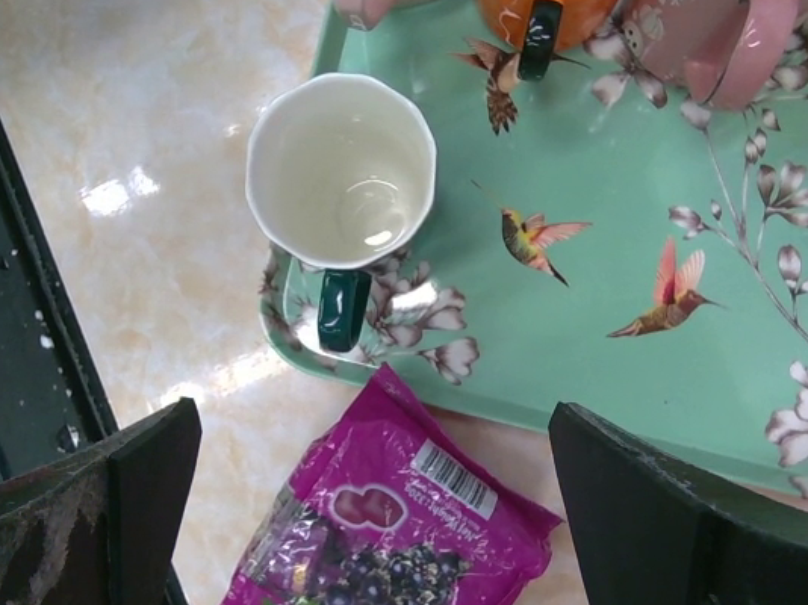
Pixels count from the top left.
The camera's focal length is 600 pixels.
Is the tray at [755, 390] within 0.1 m of the gripper's fingertips, taking the shortest straight path? Write 1 for yes and 0 for no.
=> 0
Moving the floral mug at [711, 29] toward the purple packet at [392, 557]: up or down, as seen in the picture?
=> down
I need the floral mug at [711, 29] at the purple packet at [392, 557]. Do I move it left or right in the picture?
=> left
